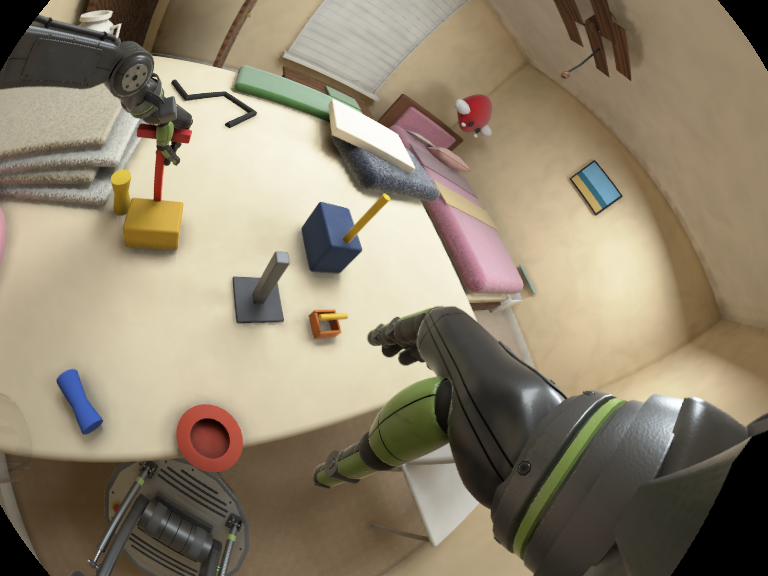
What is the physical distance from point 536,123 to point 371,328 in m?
3.98

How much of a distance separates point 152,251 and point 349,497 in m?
1.32

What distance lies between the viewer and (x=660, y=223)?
1.80 metres

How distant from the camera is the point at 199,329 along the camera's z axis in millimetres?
424

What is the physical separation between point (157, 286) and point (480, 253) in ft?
7.58

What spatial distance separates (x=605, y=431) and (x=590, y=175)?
3.74 metres

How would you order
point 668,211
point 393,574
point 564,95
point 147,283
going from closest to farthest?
point 147,283, point 393,574, point 668,211, point 564,95

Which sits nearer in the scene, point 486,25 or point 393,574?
point 393,574

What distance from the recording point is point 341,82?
2.56 metres

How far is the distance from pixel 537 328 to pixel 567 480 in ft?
11.74

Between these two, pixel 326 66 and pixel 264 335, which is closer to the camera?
pixel 264 335

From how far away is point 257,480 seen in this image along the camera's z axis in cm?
83.5

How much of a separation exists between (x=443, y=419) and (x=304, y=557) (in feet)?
4.54

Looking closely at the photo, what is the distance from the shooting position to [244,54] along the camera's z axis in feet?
6.24

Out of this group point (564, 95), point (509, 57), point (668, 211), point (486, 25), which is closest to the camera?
point (668, 211)

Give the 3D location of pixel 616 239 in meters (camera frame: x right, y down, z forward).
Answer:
(2.742, -0.572, 2.252)

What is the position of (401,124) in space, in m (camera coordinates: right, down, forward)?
(0.225, -2.105, 2.974)

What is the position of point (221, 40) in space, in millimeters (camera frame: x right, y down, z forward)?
(-1794, -2732, 1606)

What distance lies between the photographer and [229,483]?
75.3cm

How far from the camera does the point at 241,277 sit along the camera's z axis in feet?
1.74

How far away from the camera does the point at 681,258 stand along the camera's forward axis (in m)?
1.61

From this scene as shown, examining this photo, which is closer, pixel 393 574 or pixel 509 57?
pixel 393 574

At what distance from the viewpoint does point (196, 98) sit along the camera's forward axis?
0.66 meters
